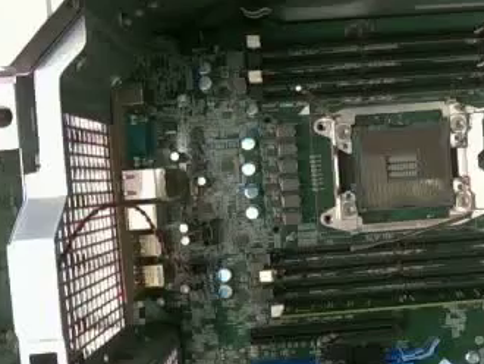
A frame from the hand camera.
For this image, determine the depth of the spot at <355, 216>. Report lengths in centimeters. 34.4
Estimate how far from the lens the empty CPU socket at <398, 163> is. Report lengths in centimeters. 34.1
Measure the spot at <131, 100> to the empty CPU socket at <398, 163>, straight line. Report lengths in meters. 0.159
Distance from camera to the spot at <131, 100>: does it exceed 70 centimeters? no
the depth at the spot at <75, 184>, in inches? 10.8
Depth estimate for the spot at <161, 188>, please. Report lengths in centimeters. 33.0
